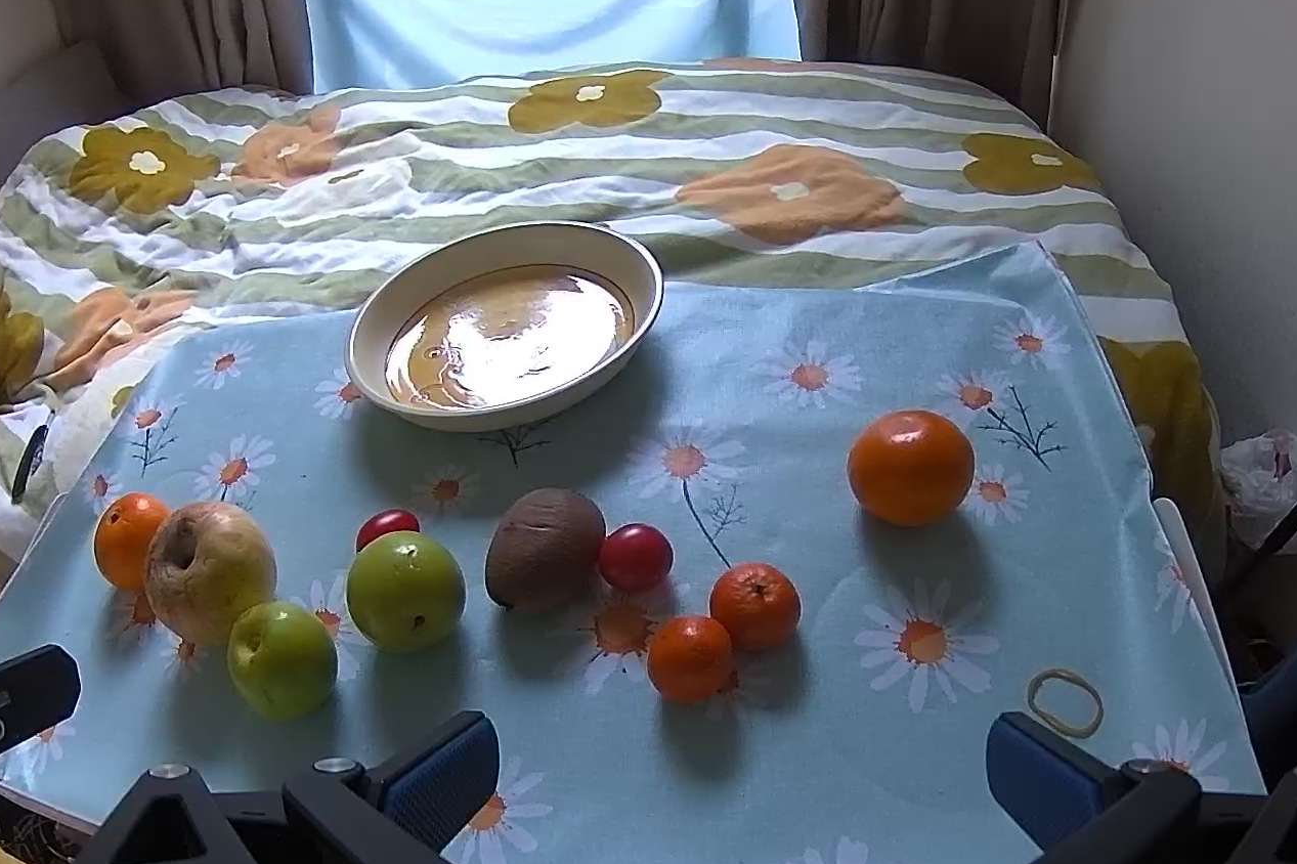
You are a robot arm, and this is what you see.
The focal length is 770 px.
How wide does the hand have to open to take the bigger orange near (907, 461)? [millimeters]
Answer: 60 millimeters
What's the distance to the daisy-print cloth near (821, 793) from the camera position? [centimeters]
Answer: 29.2 centimeters
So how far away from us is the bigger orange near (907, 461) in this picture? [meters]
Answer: 0.344 meters
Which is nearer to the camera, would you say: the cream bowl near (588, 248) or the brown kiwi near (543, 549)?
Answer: The brown kiwi
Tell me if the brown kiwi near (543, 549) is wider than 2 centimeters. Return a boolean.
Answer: True
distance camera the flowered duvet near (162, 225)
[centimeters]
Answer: 94.3 centimeters
